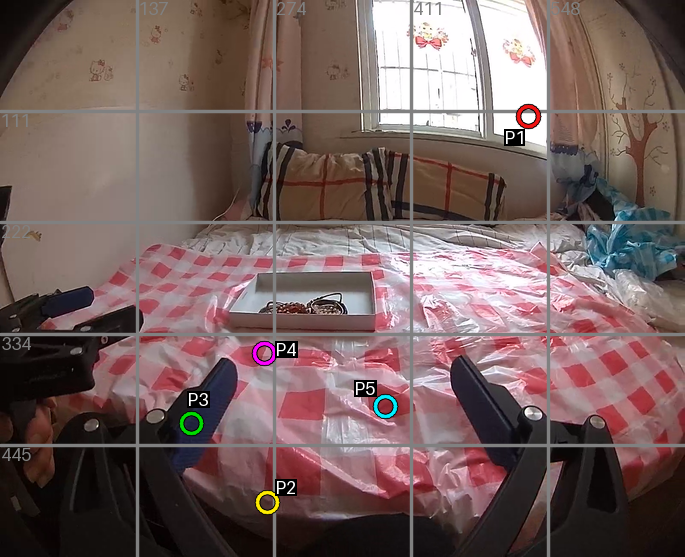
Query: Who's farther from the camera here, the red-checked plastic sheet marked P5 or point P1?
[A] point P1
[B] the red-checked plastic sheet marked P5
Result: A
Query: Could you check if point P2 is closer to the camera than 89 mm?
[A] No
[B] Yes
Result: A
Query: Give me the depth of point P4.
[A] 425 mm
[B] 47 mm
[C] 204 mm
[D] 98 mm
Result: A
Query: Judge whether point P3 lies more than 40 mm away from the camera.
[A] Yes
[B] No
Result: A
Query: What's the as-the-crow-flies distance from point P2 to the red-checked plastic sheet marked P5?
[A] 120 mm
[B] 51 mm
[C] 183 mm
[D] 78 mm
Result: C
